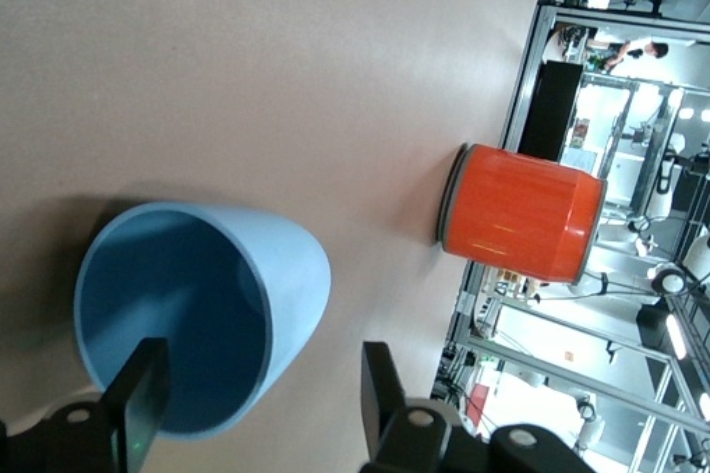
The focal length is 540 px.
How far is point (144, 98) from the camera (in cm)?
19.7
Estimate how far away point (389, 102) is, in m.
0.459
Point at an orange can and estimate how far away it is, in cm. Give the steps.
Pixel: (522, 214)
Endpoints: (503, 269), (535, 158)
Size in pixels = √((535 - 503)² + (269 - 158)²) = 116 px
Actual size ≈ 17.0 cm
Distance from the camera = focal length × actual size / size in pixels = 540 × 17.0 / 116 = 79.1 cm
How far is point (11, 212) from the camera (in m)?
0.159
